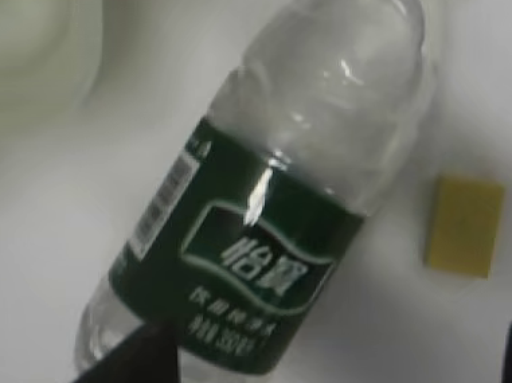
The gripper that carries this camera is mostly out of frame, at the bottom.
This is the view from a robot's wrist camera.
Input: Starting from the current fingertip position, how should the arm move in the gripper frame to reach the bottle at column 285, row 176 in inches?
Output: left by 0.5 inches, then up by 0.5 inches, then forward by 2.6 inches
